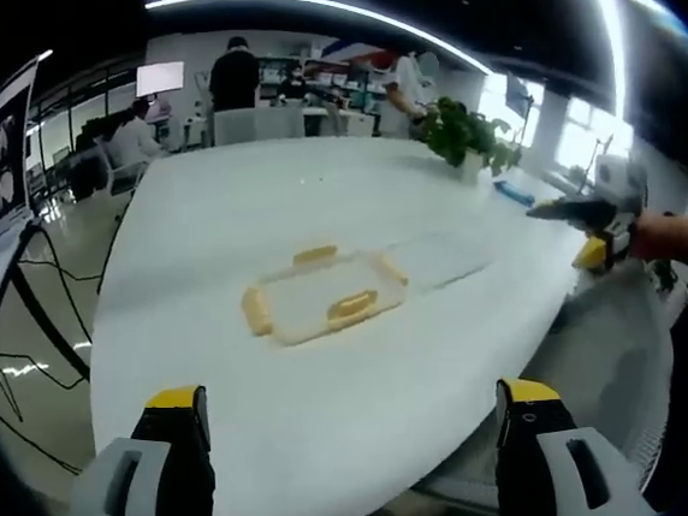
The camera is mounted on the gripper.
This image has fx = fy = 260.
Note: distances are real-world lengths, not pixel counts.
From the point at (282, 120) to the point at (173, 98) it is 390 centimeters.
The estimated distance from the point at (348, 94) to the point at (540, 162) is 386 centimeters.
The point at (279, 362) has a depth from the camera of 23 centimeters.
